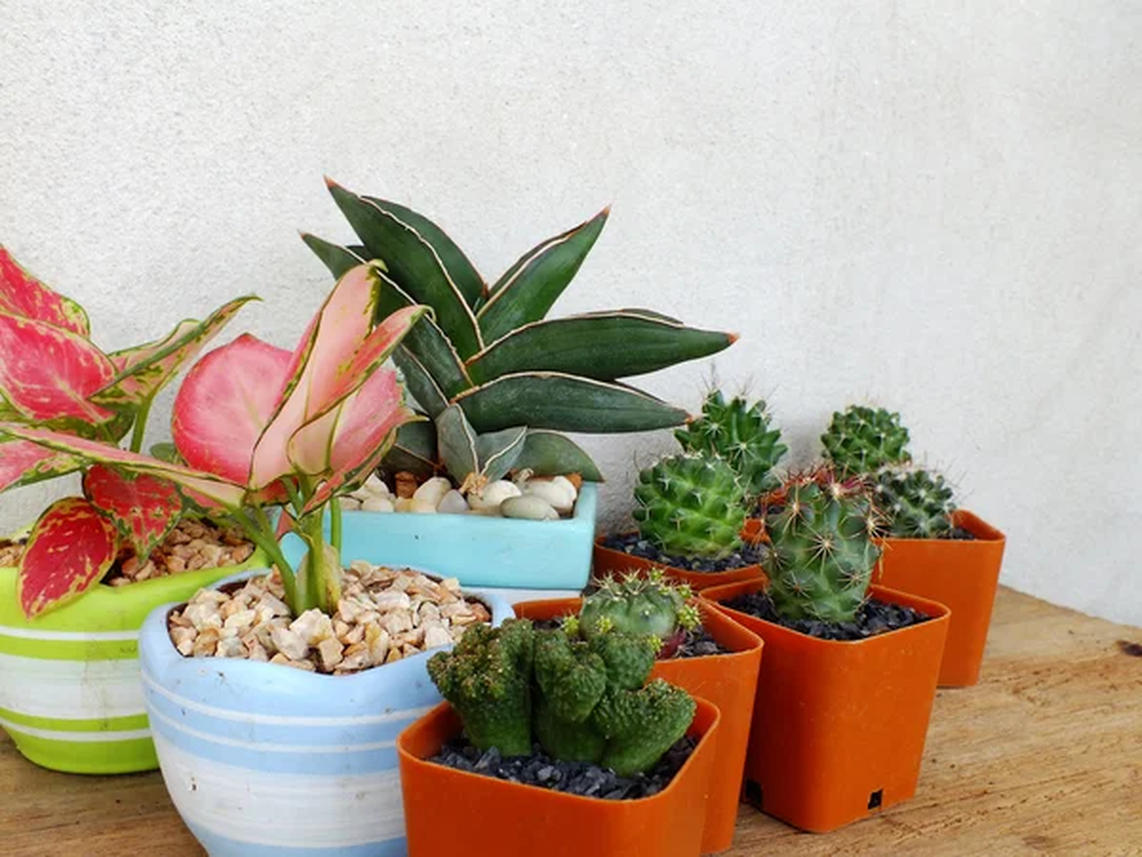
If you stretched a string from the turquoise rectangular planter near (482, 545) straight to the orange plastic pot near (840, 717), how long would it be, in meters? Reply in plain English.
Straight line: 0.13 meters.
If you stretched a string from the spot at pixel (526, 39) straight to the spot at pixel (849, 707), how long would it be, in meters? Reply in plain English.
Straight line: 0.28 meters.
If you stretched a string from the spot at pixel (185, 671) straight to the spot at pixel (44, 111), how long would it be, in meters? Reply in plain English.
Straight line: 0.20 meters.
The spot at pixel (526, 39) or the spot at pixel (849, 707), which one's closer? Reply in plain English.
The spot at pixel (849, 707) is in front.
